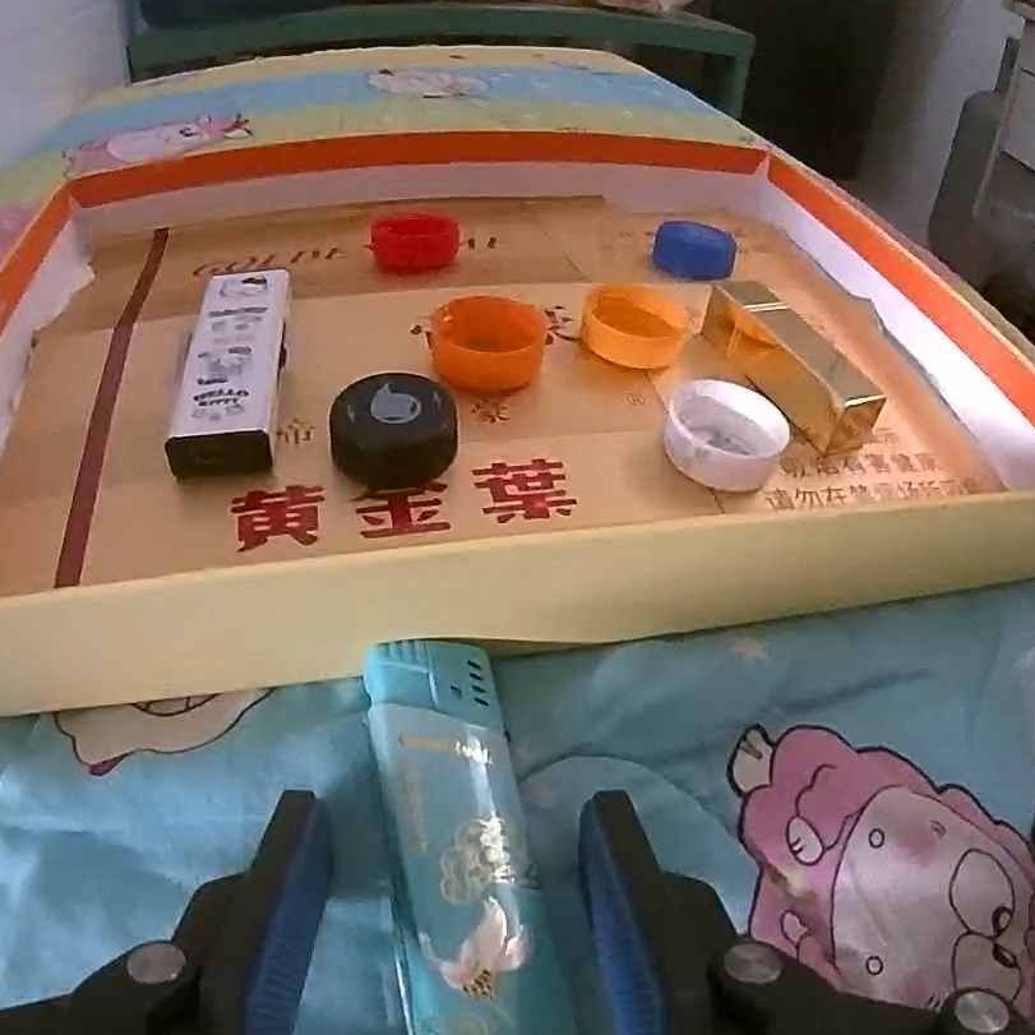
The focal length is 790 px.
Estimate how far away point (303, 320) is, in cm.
21.6
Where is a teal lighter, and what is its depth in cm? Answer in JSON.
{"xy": [480, 973], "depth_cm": 10.1}
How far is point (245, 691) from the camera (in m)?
0.138
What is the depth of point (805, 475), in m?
0.185
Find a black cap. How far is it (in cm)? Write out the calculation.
Position in the image: (394, 420)
Edges: (329, 430), (457, 430)
Span in the image = 457 - 329 = 128 px
True span ≈ 2.9 cm
Depth = focal length × true span / span in the image = 790 × 2.9 / 128 = 17.9 cm
